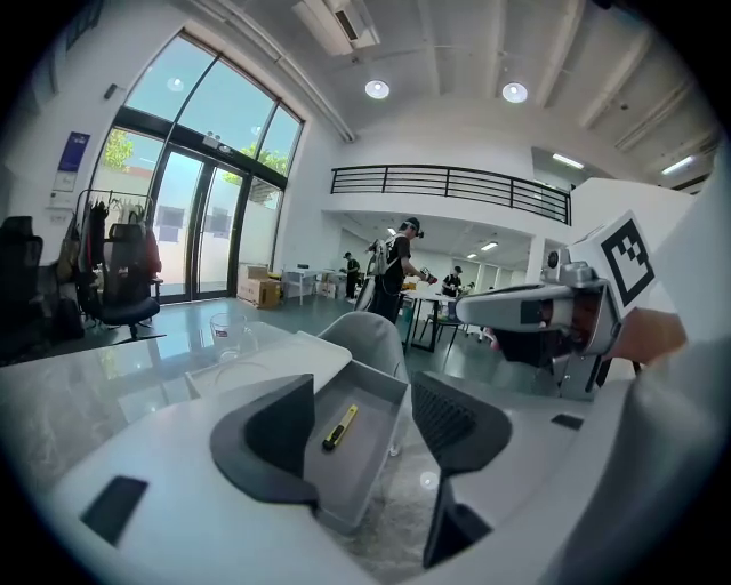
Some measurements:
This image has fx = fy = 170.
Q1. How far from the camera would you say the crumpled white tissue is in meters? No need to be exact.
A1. Not visible.

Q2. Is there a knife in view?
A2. Yes.

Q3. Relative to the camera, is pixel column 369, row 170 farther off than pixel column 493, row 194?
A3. Yes.

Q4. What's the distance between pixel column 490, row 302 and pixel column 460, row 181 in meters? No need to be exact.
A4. 4.5

